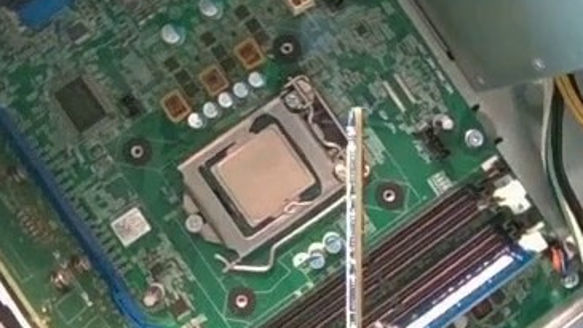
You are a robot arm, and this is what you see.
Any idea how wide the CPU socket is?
around 6.7 centimeters
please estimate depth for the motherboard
around 26.0 centimeters
